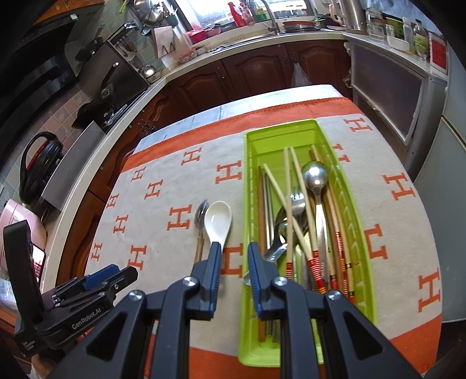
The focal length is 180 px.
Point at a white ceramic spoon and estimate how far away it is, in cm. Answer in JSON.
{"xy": [217, 222], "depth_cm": 24.8}
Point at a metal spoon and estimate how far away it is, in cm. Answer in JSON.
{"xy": [316, 178], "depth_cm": 20.9}
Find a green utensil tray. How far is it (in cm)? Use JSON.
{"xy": [250, 181], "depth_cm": 22.8}
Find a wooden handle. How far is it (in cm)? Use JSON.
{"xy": [199, 249], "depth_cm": 23.7}
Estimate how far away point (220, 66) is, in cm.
78.5
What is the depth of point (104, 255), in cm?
30.9
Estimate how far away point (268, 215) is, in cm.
22.3
